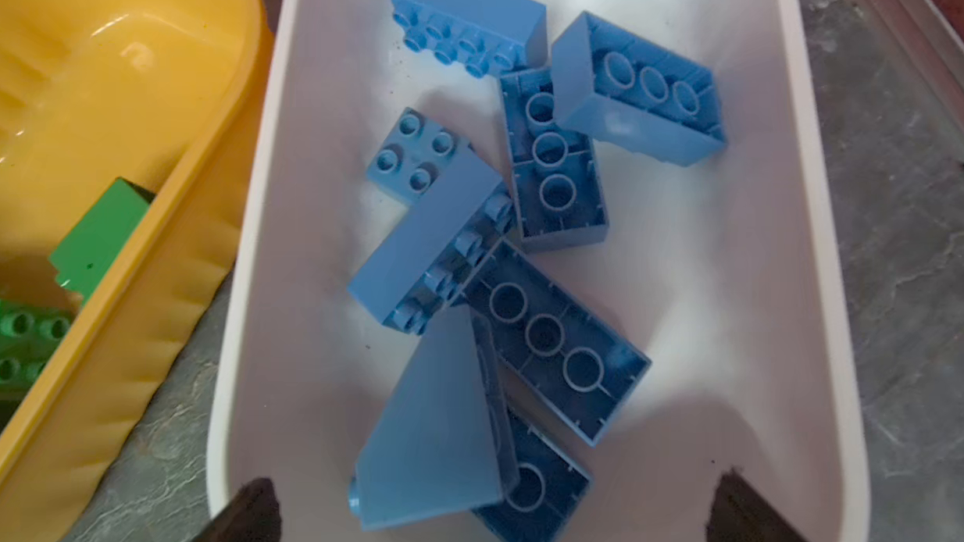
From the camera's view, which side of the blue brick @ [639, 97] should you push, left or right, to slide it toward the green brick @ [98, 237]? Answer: Right.
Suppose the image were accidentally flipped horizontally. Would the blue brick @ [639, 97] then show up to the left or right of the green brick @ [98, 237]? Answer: Left.
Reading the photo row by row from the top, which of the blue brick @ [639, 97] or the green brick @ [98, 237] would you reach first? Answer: The blue brick.
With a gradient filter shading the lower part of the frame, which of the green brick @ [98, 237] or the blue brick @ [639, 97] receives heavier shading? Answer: The green brick.
